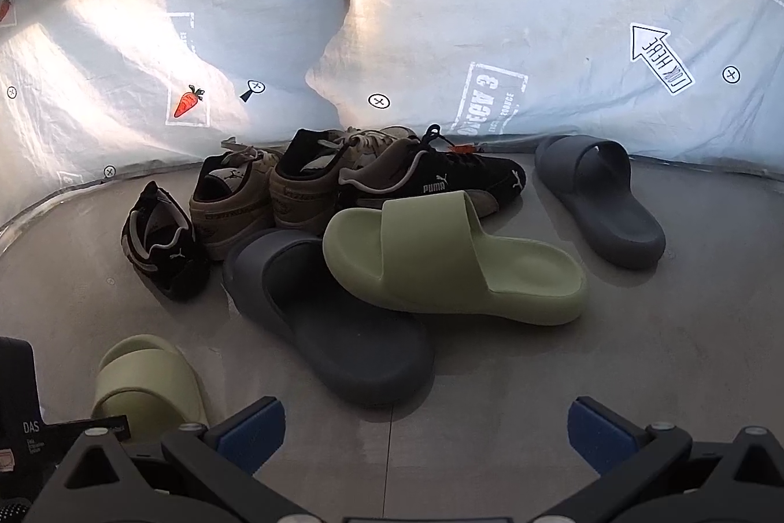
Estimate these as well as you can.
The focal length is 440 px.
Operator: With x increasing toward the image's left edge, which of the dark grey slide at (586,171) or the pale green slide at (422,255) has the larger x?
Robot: the pale green slide
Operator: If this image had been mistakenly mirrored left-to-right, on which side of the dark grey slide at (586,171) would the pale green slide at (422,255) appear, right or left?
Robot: right
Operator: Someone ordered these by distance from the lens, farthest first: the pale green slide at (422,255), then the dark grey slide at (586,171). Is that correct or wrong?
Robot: wrong
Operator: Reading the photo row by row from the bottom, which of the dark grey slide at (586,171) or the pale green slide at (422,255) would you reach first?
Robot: the pale green slide
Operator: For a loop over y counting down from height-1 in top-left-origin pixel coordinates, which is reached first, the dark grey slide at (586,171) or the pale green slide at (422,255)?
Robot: the pale green slide
